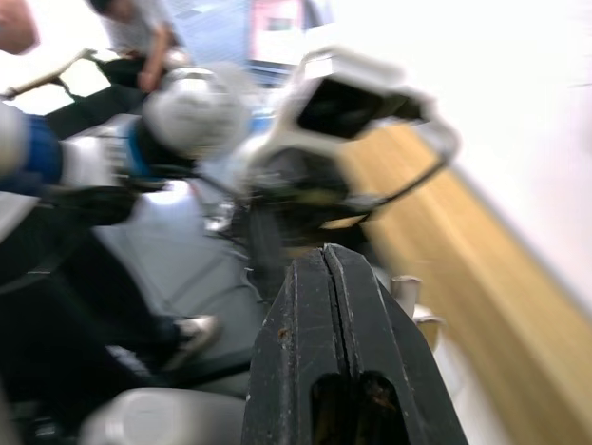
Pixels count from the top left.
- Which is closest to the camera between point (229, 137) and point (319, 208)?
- point (319, 208)
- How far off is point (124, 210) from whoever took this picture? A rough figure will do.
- 0.33 m
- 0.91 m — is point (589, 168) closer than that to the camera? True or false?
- true
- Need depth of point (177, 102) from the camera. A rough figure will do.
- 0.26 m
